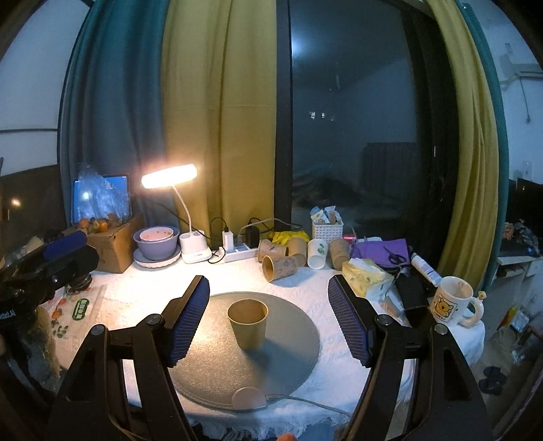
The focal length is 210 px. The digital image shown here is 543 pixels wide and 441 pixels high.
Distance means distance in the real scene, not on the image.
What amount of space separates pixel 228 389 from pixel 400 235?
1163 millimetres

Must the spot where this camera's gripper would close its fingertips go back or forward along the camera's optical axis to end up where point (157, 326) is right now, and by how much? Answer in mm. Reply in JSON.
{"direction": "back", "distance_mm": 63}

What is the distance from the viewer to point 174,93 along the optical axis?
512mm

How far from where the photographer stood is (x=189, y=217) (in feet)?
2.160

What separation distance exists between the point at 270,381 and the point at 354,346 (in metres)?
0.280

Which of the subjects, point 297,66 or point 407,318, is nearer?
point 407,318

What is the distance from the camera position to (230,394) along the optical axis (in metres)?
0.236

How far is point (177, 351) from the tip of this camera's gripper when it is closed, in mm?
75

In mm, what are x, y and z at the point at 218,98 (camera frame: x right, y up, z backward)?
(-160, 395, -572)

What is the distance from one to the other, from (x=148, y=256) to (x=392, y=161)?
3.708ft

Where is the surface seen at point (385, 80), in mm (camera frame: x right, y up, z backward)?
(590, 712, -747)

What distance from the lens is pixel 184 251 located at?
676 mm

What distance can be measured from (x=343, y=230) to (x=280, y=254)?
0.760ft

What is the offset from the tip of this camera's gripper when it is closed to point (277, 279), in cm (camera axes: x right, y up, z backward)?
(2.4, -12.2, -44.3)

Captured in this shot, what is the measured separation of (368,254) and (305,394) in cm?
47.9

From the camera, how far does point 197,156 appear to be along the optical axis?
0.603 metres

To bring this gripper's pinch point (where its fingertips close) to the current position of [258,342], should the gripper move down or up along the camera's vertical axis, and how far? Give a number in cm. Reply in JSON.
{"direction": "down", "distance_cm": 17.6}

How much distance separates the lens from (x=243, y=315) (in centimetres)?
35.8

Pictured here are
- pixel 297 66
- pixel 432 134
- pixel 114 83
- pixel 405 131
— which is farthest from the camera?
pixel 405 131

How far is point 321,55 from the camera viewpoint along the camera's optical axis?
2.120 feet

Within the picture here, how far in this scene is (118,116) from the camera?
54.0 centimetres

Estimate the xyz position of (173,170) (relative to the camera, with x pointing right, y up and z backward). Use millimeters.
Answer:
(-243, 134, -491)

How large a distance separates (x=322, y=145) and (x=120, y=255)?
32.44 inches

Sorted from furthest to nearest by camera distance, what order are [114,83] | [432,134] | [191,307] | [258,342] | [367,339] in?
[432,134] > [114,83] > [258,342] > [191,307] > [367,339]

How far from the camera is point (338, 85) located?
0.708 m

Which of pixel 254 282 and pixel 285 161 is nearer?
pixel 254 282
